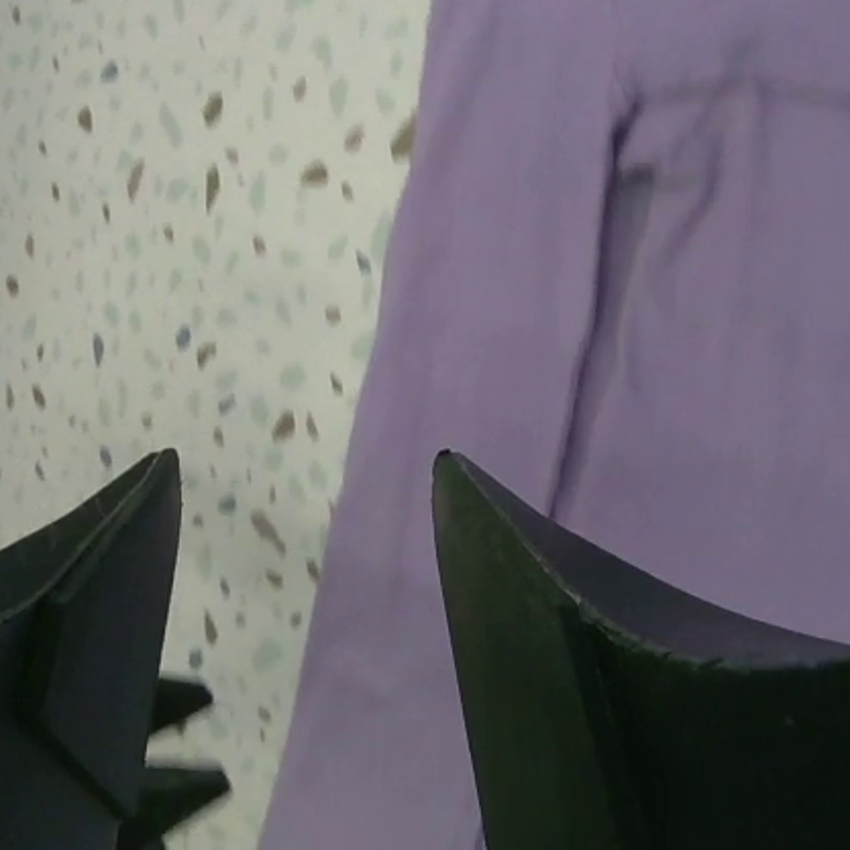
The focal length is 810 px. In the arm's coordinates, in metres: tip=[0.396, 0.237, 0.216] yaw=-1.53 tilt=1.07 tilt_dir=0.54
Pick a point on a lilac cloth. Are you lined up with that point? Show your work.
Lilac cloth: at (692, 355)
Spot straight below the gripper: (667, 423)
Gap right in the image ≈ 0.009 m
Gap up in the image ≈ 0.026 m
Image right, in the arm's axes = (cos(yaw), sin(yaw)) = (cos(-1.53), sin(-1.53)) = (0.041, -0.999)
Image up, in the arm's axes = (-sin(yaw), cos(yaw)) = (0.999, 0.041)
Move = gap right × image right + gap up × image up = 0.009 × (0.041, -0.999) + 0.026 × (0.999, 0.041) = (0.026, -0.008) m
Target = tip + move = (0.396, 0.237) + (0.026, -0.008) = (0.422, 0.229) m
Distance to move = √(0.026² + (-0.008)²) = 0.027 m
Lined up (within 0.02 m)? 0.027 ≥ 0.02, so no
